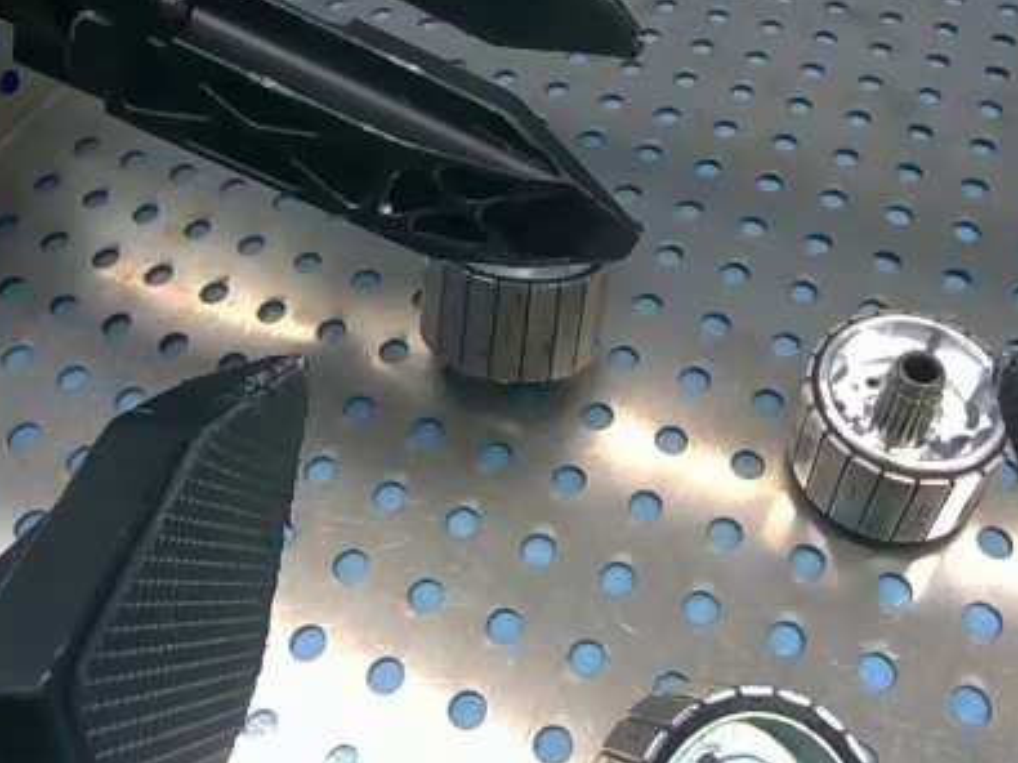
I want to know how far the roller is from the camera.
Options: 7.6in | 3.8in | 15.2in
7.6in
